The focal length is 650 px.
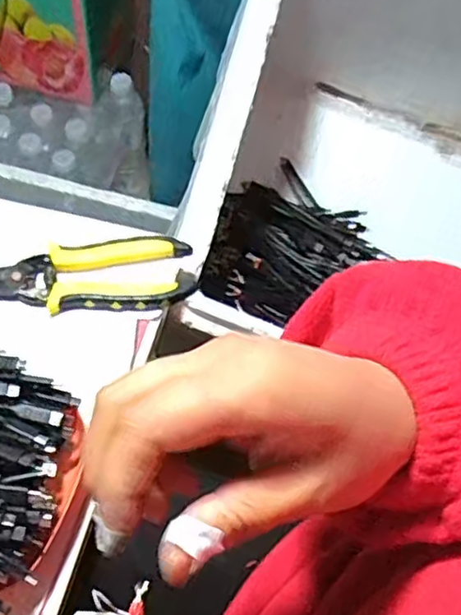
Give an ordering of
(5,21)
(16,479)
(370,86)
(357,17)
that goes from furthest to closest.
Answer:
1. (5,21)
2. (370,86)
3. (357,17)
4. (16,479)

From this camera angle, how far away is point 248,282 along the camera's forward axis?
60.2 centimetres

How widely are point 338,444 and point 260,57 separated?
0.41 metres

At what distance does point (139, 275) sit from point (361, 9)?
32.4cm

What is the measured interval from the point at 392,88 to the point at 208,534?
0.63m

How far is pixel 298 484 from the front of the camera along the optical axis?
0.721ft

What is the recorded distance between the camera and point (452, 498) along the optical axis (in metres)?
0.25

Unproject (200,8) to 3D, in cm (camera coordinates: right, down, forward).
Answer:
(-3.6, -29.6, 73.2)

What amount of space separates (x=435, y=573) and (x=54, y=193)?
2.525 feet

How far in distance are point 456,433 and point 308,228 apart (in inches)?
17.20

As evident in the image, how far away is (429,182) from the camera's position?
0.83 m

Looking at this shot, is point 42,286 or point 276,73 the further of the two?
point 276,73

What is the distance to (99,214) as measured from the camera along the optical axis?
0.92 metres

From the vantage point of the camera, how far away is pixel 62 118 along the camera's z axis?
97.2 cm

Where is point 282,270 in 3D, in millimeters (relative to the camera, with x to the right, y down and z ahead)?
(44, -29, 617)

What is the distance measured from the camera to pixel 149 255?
48.0cm

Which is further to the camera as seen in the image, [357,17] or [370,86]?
[370,86]

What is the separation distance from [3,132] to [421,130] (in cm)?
55.8

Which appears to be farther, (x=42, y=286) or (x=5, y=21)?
(x=5, y=21)

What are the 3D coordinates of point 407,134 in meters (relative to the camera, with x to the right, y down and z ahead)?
(0.186, -0.179, 0.787)

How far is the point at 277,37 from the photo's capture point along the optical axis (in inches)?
28.17

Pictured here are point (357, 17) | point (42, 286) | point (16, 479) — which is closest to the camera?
point (16, 479)

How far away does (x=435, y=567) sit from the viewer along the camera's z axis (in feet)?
0.87
